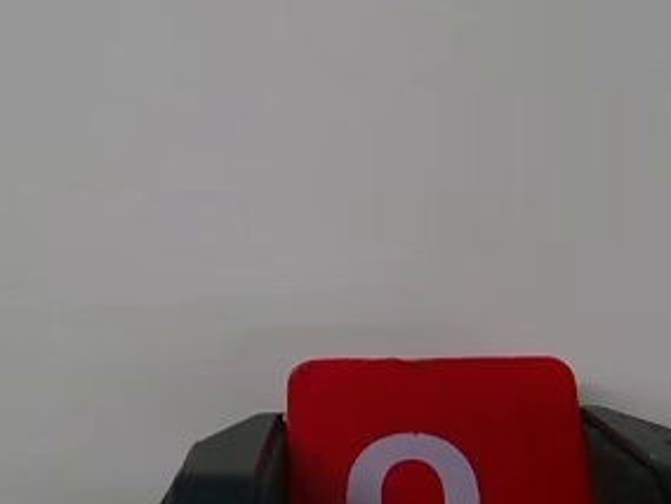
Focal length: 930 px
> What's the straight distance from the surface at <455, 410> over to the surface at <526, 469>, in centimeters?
0.9 centimeters
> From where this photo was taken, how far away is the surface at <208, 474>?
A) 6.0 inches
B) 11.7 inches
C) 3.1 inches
C
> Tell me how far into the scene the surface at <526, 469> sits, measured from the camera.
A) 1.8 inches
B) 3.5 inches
B
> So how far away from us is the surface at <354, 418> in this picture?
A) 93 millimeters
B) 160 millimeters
A
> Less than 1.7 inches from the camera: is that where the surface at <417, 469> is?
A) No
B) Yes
A
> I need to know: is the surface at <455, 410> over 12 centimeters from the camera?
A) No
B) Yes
A
